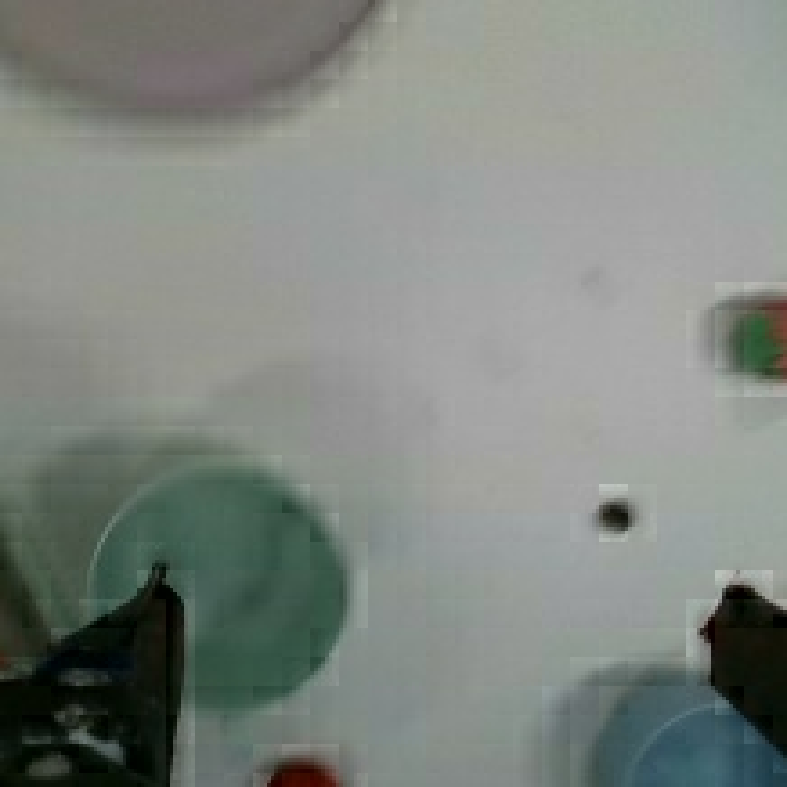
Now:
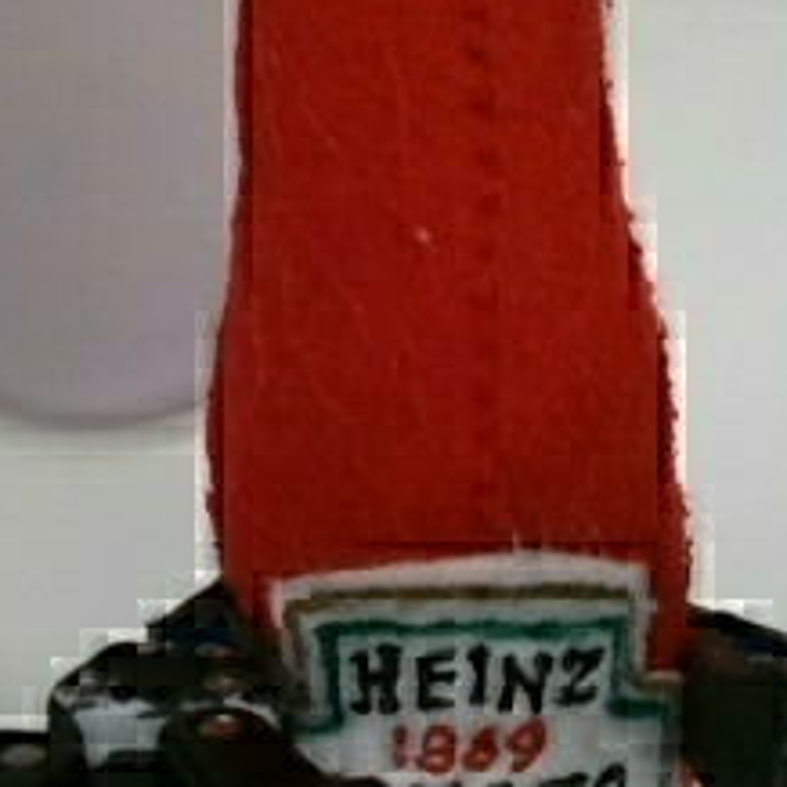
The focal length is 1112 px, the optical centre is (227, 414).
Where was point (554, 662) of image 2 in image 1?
out of view
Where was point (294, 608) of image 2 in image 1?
moved
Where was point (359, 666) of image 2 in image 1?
out of view
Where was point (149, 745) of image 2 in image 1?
on the gripper
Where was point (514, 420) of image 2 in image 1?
out of view
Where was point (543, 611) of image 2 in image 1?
out of view
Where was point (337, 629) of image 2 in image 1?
moved
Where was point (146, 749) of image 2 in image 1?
on the gripper
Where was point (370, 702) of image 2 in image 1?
out of view
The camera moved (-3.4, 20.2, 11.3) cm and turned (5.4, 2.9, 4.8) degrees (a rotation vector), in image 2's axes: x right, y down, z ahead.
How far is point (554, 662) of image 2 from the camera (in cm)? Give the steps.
In image 1: out of view, so can't triangulate
Depth by eye ≈ 13.1 cm
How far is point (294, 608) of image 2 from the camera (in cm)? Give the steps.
In image 1: it moved, so can't triangulate
Depth by eye ≈ 13.0 cm
